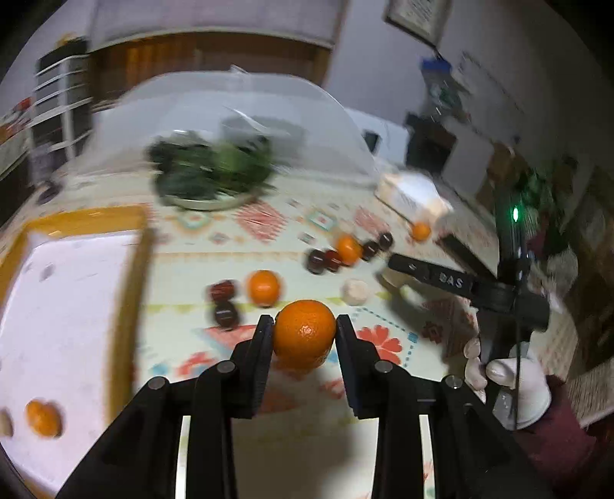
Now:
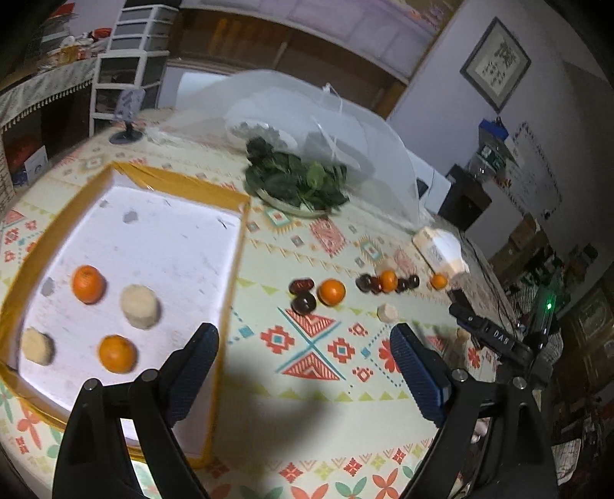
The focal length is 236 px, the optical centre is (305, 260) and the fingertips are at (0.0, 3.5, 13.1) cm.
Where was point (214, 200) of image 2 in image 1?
[117, 225]
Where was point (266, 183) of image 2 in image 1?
[167, 185]
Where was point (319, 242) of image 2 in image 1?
[248, 231]
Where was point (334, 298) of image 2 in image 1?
[267, 295]
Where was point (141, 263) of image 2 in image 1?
[50, 320]
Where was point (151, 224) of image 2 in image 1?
[62, 274]
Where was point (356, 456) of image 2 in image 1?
out of view
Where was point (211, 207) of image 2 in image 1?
[115, 234]
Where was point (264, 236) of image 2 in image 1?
[177, 245]
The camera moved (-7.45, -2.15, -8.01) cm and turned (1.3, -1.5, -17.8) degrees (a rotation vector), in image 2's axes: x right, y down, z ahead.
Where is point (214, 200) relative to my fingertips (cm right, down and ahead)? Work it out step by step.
In image 1: (117, 225)
Lens distortion: too large to triangulate
Depth by eye ≈ 30.8 cm
Right of the camera ≈ -12.7 cm
Down from the camera ≈ -8.4 cm
Offset = (right, down, depth) − fingertips = (-12.7, -8.4, 30.8) − (0.0, 3.5, 13.1) = (-12.7, -11.9, 17.7) cm
Would closing now pinch that exact spot? no
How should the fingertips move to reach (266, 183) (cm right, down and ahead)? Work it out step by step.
In image 1: (167, 185)
Lens distortion: too large to triangulate
Depth by eye ≈ 34.1 cm
Right of the camera ≈ -5.8 cm
Down from the camera ≈ -11.6 cm
Offset = (right, down, depth) − fingertips = (-5.8, -11.6, 34.1) − (0.0, 3.5, 13.1) = (-5.8, -15.1, 21.0) cm
Would closing now pinch that exact spot? no
